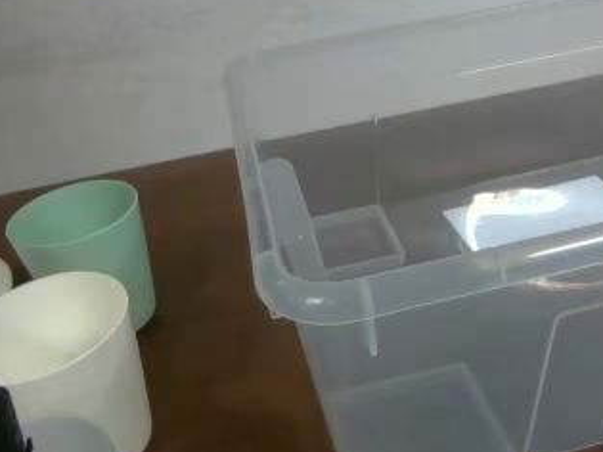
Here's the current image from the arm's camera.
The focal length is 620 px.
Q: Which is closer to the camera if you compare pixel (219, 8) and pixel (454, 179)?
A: Pixel (454, 179)
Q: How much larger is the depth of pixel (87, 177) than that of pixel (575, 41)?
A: 21.1 centimetres
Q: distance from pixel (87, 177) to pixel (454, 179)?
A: 37.5 centimetres
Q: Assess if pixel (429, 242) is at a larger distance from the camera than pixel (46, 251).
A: Yes
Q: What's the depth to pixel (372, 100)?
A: 42.6 centimetres
